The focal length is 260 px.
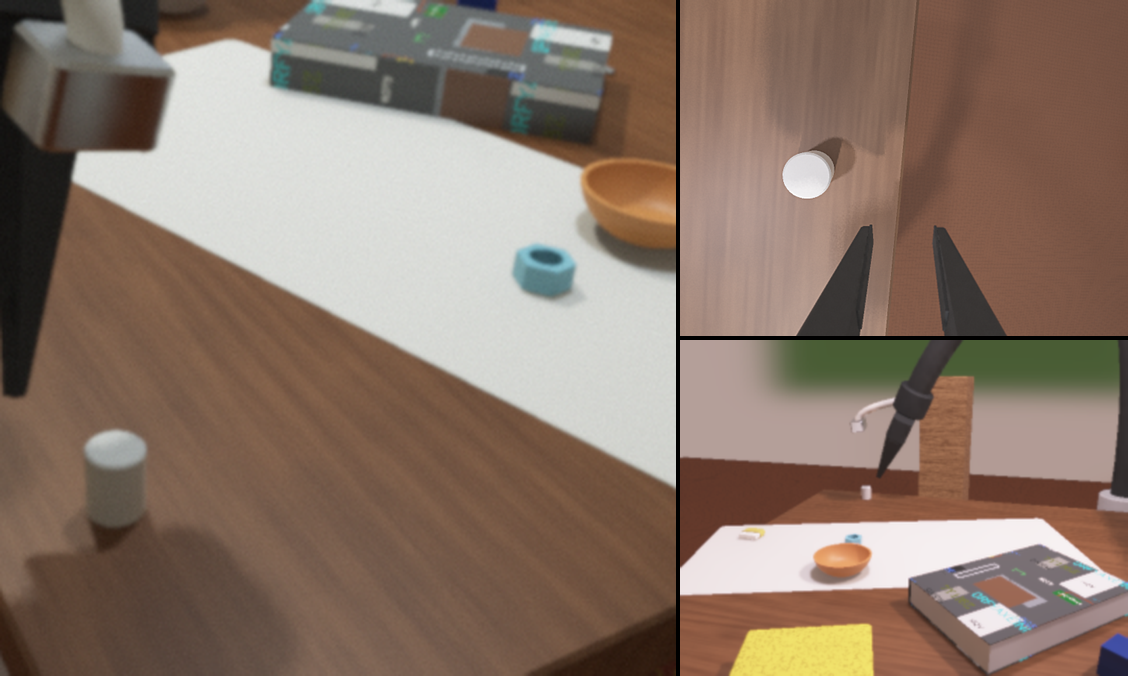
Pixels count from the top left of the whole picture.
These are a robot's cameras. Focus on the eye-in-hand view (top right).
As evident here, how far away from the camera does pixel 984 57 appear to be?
112.3cm

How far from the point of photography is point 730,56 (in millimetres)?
122

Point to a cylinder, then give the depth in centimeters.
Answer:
(808, 174), 11.0 centimeters

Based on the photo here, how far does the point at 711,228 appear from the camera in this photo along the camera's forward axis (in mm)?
128

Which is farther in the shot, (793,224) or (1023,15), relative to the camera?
(1023,15)

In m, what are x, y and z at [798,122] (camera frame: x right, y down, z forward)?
(-0.054, -0.023, 0.132)

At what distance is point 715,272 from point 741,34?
11.8cm

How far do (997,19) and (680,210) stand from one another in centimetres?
129.2

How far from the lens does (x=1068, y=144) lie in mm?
1252

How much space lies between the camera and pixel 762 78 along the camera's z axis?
12.6 cm

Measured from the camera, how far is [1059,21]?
3.872ft

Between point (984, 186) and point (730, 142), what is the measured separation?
1151 mm

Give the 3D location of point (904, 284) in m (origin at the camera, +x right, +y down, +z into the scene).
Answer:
(-0.001, 0.511, 1.149)

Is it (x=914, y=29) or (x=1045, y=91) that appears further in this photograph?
(x=1045, y=91)

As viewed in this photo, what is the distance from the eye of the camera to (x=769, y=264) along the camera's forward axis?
0.14 meters

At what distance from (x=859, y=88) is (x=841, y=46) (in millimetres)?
22

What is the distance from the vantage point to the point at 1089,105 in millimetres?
1256

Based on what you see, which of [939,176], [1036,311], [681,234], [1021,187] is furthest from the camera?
[1036,311]
